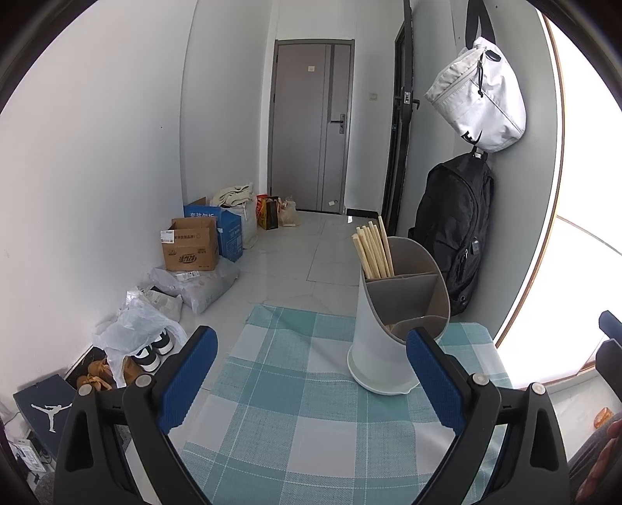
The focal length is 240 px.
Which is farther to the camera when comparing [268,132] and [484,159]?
[268,132]

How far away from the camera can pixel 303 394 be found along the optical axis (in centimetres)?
27.1

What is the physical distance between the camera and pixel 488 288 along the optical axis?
0.468 meters

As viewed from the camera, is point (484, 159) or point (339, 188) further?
point (339, 188)

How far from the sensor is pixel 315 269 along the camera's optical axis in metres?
1.441

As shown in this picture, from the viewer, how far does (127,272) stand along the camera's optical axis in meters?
0.833

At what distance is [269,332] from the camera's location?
369 mm

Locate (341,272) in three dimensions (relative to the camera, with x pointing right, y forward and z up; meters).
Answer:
(0.190, 1.437, -0.042)

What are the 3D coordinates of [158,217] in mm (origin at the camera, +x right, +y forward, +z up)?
(-756, 1006, 238)

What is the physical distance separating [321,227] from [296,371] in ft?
6.267

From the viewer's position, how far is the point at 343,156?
2300 mm

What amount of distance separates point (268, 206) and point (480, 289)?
67.44 inches

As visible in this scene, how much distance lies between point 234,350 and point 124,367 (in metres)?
0.583

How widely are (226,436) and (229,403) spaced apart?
1.90 inches

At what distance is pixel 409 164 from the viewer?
50.46 inches

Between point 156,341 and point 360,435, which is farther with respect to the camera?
point 156,341

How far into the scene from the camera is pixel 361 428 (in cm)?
22.7
